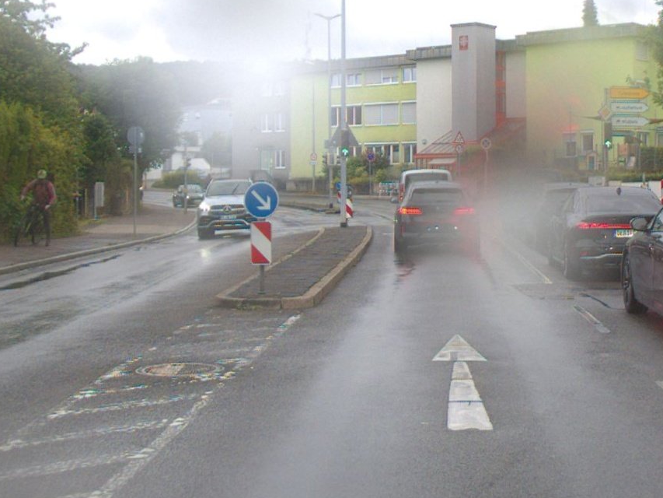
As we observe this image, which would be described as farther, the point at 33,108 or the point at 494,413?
the point at 33,108

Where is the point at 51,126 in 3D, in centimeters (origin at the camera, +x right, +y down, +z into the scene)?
(-872, -367, 4023)

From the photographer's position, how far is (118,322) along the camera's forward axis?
15.4 meters

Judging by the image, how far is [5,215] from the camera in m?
32.1

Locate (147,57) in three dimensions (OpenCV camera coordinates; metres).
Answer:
(-10.73, -10.71, 74.35)

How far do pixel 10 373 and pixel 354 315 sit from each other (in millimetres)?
4601

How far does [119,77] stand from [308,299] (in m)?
59.2

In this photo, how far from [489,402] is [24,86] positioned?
34.1 m

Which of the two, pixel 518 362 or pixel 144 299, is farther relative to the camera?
pixel 144 299

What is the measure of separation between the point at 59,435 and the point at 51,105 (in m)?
34.9

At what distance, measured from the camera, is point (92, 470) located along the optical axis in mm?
6804

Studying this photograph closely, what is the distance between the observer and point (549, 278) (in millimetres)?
19543

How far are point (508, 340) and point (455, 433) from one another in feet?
14.6

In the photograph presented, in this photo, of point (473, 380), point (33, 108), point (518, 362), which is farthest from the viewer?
point (33, 108)

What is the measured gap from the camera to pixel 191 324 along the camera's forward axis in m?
13.4

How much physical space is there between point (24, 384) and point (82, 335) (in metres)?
3.42

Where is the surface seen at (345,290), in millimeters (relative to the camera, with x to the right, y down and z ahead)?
(203, 554, 17688)

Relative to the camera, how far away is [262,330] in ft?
41.7

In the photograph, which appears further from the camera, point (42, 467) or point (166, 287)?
point (166, 287)

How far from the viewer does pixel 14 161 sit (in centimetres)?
3243

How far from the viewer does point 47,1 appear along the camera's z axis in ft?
192

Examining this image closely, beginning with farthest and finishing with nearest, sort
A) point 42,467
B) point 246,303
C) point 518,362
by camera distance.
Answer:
point 246,303 → point 518,362 → point 42,467

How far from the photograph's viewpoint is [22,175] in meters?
33.4
